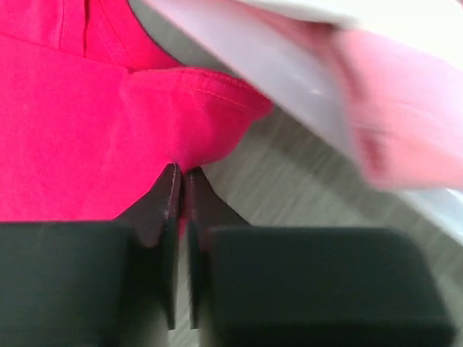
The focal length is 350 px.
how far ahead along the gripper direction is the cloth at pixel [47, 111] Roughly 8.6 centimetres.
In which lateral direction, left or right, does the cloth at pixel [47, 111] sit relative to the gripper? The cloth at pixel [47, 111]? left.
